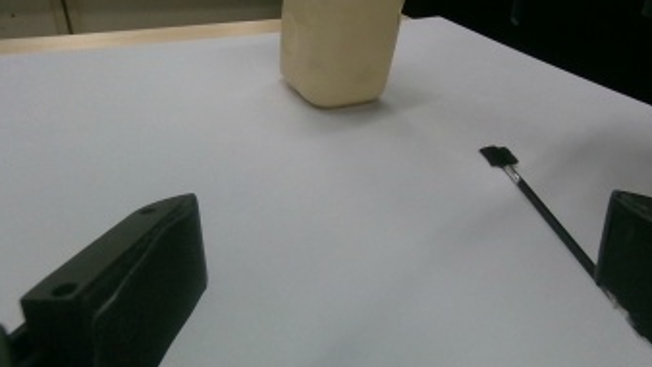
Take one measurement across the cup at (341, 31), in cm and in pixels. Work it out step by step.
Real size ≈ 9.8 cm
Edges: (280, 25), (395, 38)
Size in the image = √((395 − 280)² + (38 − 25)²) = 116 px
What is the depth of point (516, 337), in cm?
21.1
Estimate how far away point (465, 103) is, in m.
0.431
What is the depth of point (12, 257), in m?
0.196
